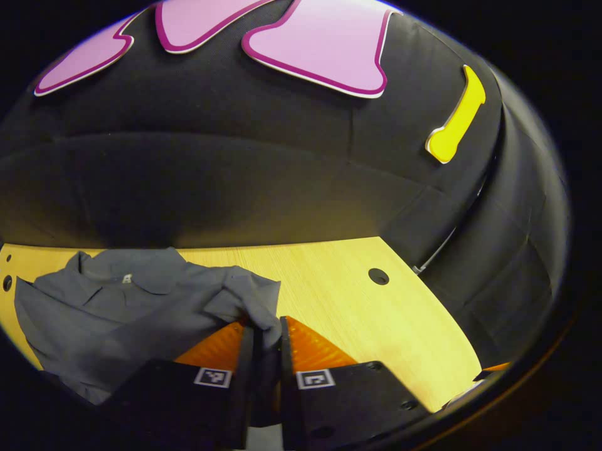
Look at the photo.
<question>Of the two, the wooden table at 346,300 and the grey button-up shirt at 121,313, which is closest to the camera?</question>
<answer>the grey button-up shirt</answer>
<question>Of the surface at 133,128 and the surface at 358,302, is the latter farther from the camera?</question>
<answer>yes</answer>
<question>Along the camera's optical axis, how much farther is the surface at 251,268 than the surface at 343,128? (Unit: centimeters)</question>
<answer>13.2 centimeters</answer>
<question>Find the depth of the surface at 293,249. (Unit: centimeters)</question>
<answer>40.4 centimeters</answer>
